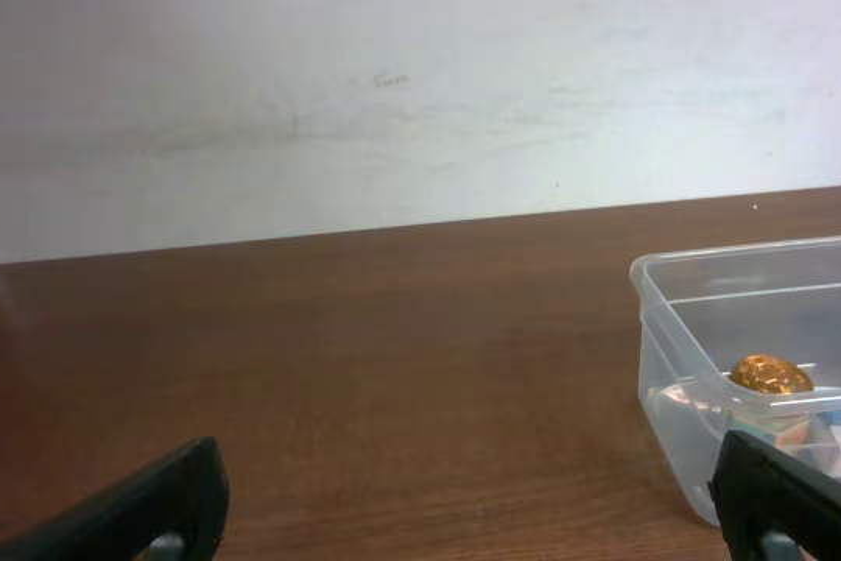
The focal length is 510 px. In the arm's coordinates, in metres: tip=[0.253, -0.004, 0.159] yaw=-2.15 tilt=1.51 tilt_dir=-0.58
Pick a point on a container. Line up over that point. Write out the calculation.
Container: pixel (676, 289)
Spot straight below the gripper: below the picture
Error right in the picture ≈ 0.121 m
Error up in the picture ≈ 0.207 m
Picture right, in the arm's axes = (cos(yaw), sin(yaw)) = (cos(-2.15), sin(-2.15)) = (-0.547, -0.837)
Picture up, in the arm's axes = (-sin(yaw), cos(yaw)) = (0.837, -0.547)
Move = error right × picture right + error up × picture up = 0.121 × (-0.547, -0.837) + 0.207 × (0.837, -0.547) = (0.107, -0.215) m
New position = tip + move = (0.253, -0.004) + (0.107, -0.215) = (0.360, -0.219) m
Distance to move = √(0.107² + (-0.215)²) = 0.240 m
Lined up before the move (within 0.02 m)? 0.240 ≥ 0.02, so no
